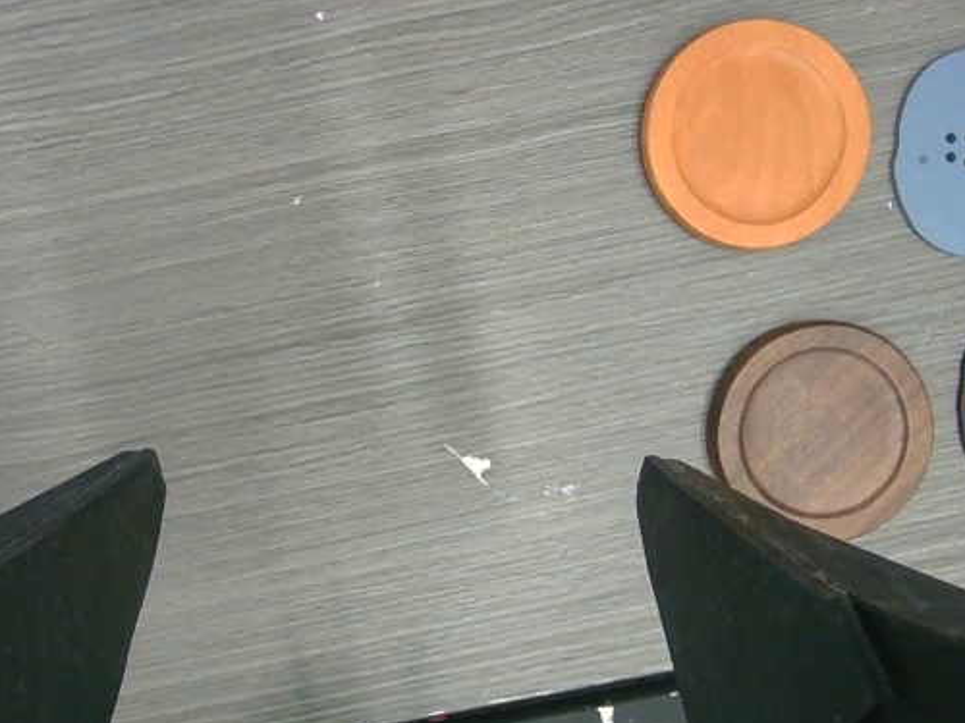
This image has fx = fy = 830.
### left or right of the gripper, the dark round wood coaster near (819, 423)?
right

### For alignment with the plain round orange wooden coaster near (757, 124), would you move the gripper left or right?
right

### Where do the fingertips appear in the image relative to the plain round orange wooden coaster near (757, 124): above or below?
below

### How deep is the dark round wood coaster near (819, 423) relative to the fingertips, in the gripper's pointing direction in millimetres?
114 millimetres

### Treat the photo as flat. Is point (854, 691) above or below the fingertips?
below

